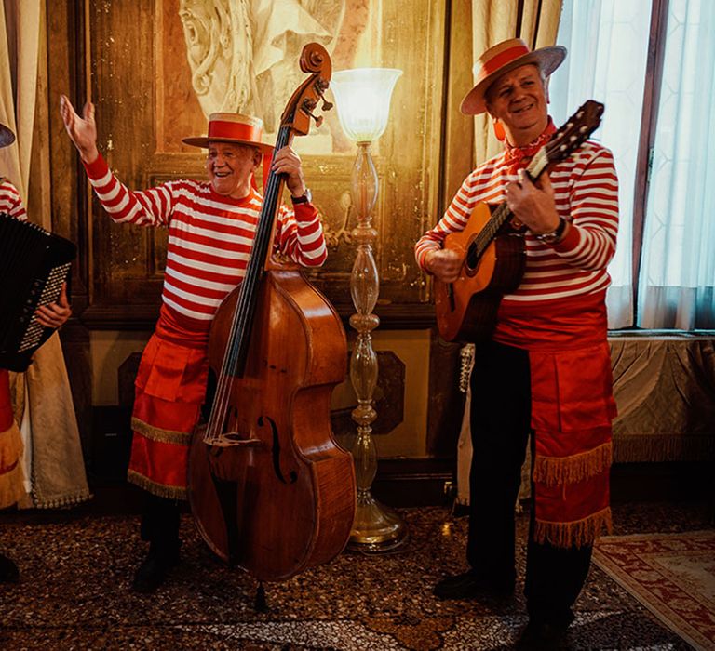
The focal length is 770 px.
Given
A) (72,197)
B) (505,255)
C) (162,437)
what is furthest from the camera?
(72,197)

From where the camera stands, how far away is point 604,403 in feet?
7.13

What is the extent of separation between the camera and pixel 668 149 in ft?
10.9

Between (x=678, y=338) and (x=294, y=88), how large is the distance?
1.93 metres

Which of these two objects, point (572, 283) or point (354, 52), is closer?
point (572, 283)

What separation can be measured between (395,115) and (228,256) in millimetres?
1102

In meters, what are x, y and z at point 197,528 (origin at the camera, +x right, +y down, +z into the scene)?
(-0.49, 0.62, 2.34)

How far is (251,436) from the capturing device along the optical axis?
214cm

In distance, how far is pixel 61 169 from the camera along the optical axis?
2.95 metres

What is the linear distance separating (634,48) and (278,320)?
209cm

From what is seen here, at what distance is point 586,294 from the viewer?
2129 mm

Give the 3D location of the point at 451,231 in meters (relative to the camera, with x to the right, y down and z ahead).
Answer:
(0.31, -0.31, 2.48)

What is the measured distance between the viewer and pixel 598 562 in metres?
2.77

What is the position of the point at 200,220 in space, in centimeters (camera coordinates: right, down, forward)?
(-49, -33, 241)

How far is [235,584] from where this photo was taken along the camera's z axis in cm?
253

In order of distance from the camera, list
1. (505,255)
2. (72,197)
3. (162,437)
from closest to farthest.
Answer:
(505,255)
(162,437)
(72,197)

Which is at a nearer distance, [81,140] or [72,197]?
[81,140]

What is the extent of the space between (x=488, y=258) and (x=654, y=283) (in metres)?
1.59

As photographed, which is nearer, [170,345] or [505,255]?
[505,255]

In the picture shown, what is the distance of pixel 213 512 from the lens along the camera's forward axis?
7.48 ft

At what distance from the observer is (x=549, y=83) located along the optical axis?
3.13m

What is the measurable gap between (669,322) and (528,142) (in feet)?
5.37

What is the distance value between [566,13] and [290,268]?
178 cm
